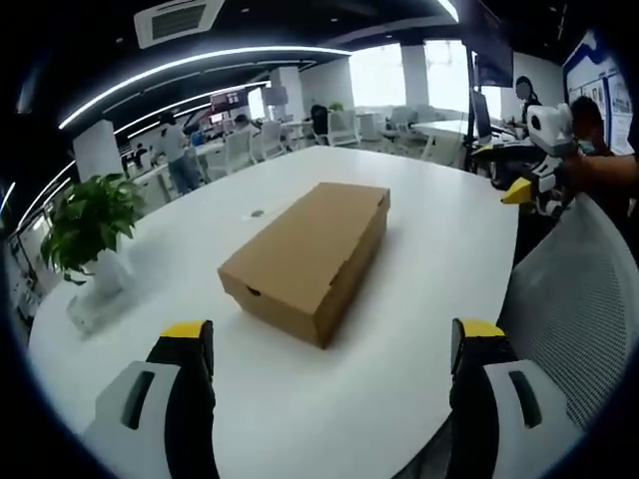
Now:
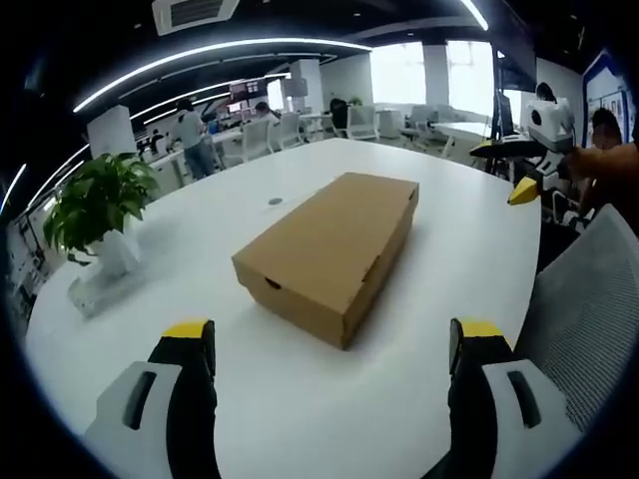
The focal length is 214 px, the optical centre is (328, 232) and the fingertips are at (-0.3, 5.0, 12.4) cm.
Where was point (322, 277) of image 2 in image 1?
[296, 283]
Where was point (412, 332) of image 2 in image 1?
[387, 331]
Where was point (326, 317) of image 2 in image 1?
[300, 319]
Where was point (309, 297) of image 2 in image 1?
[284, 302]
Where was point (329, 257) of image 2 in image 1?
[302, 265]
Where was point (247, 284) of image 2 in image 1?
[232, 293]
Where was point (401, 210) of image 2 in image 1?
[370, 216]
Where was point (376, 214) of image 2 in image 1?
[347, 221]
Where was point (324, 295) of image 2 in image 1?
[298, 299]
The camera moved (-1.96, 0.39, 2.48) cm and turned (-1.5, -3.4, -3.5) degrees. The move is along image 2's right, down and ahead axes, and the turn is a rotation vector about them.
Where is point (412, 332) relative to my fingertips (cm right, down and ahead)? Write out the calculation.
In image 1: (387, 331)
Lens distortion: too large to triangulate
Estimated depth ≈ 22.9 cm
Right of the camera ≈ 10.5 cm
Down from the camera ≈ 12.4 cm
Offset = (right, down, depth) - fingertips = (10.5, 12.4, 22.9) - (-0.3, 5.0, 12.4) = (10.8, 7.4, 10.5) cm
Would the fingertips close on that exact spot? no
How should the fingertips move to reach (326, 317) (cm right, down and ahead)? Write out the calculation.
In image 1: (300, 319)
Lens distortion: too large to triangulate
Estimated depth ≈ 18.9 cm
Right of the camera ≈ -0.1 cm
Down from the camera ≈ 8.0 cm
Offset = (right, down, depth) - fingertips = (-0.1, 8.0, 18.9) - (-0.3, 5.0, 12.4) = (0.2, 3.0, 6.5) cm
Would the fingertips close on that exact spot? no
